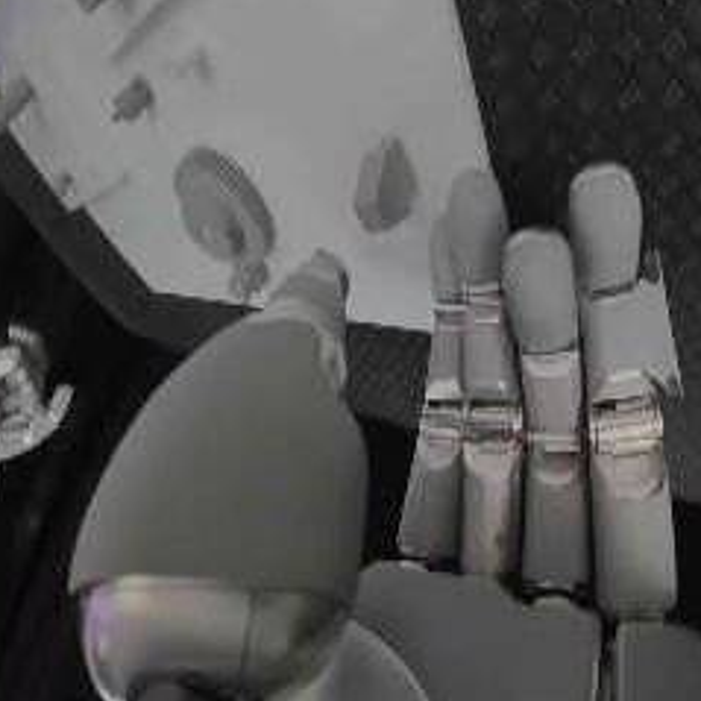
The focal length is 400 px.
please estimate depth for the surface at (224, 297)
310 mm
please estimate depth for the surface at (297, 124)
143 mm
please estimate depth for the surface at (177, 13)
125 mm
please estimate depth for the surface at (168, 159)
200 mm
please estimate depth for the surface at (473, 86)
103 mm
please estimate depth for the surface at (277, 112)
142 mm
